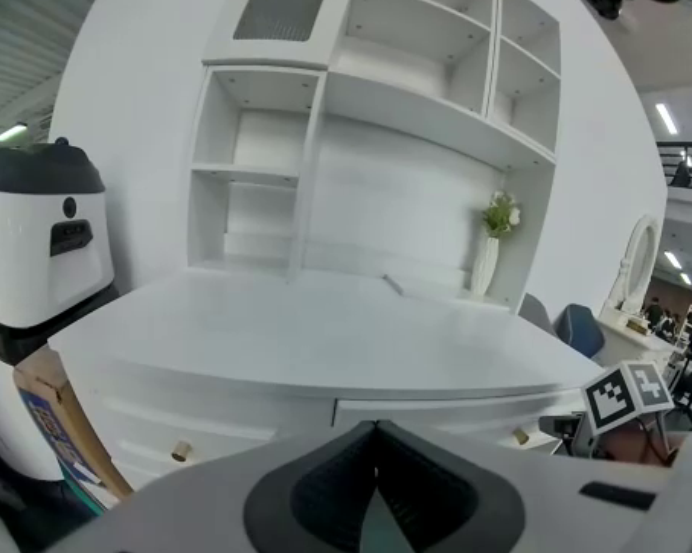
<question>Say whether point [500, 439] sits closer to the lens than point [432, 442] does. Yes or no?</question>
<answer>no</answer>
<question>So how far away from us is point [407, 143] in this picture, in cm?</question>
<answer>approx. 72.3 cm</answer>
<question>checking depth order, point [503, 159] or point [547, 337] nearer the camera?</question>
<answer>point [547, 337]</answer>
<question>Which lies at a shorter distance from the camera: point [221, 325] or point [386, 145]?</question>
<answer>point [221, 325]</answer>
<question>Please give distance of point [407, 143] from point [386, 145]. In cm, please.</question>
<answer>approx. 7.4 cm</answer>
